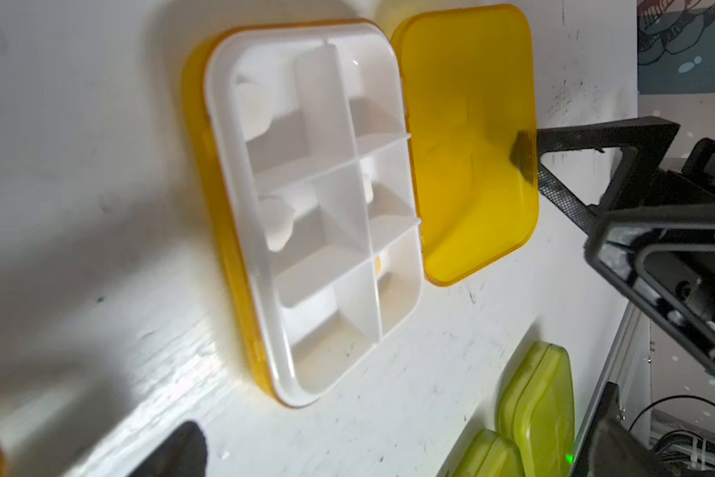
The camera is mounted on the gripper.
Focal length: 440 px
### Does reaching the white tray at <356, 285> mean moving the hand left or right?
Left, I think.

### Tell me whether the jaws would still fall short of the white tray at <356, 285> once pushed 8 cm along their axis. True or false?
false

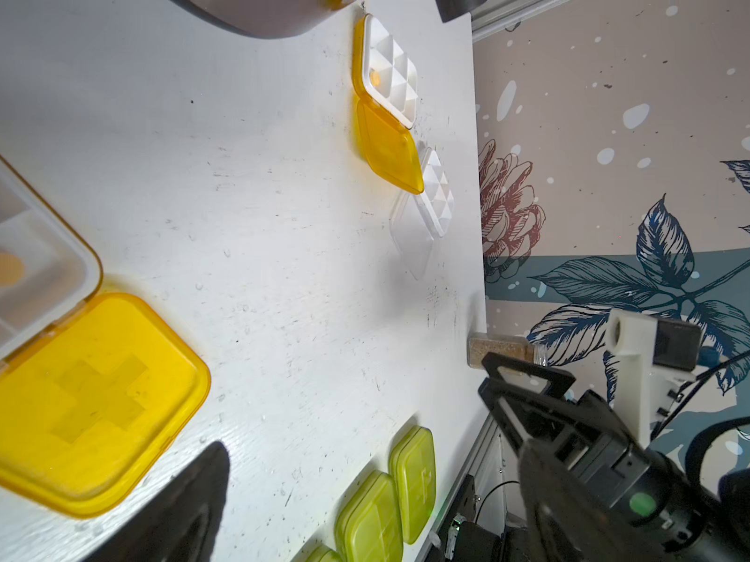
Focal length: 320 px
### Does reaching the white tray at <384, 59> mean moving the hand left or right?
Right, I think.

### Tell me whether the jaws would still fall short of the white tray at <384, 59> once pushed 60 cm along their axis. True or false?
false

